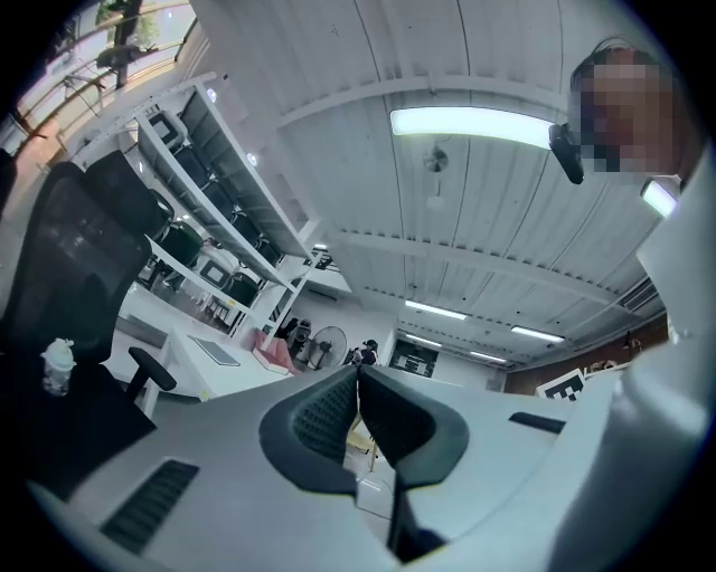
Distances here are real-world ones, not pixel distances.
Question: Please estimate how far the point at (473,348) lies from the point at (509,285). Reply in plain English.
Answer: Looks like 430 cm.

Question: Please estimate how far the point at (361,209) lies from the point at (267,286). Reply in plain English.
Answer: Looks like 183 cm.

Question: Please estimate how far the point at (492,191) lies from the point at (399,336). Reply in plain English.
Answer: Looks like 649 cm.

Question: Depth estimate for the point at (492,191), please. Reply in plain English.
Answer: Around 149 cm.

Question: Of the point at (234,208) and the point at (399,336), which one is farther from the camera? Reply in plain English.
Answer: The point at (399,336) is further.

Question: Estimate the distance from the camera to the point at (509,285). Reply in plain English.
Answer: Depth: 251 cm.

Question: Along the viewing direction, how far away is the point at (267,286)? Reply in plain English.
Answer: 218 cm or so.

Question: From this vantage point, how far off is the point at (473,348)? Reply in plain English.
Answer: 562 cm or so.

